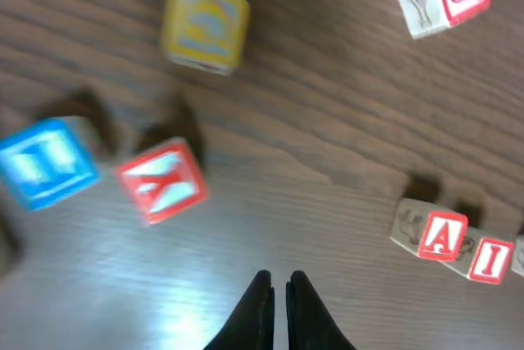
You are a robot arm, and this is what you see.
Should a planner that only sees the left half of the picture be able to grasp the red-lettered block at (161, 176)? yes
Pulling the cube at (428, 228) toward the side edge of the photo it's farthest from: right or left? left
Which would a vertical shutter slit moving right-to-left across the frame expose first, the red-lettered block at (161, 176) or the cube at (428, 228)? the cube
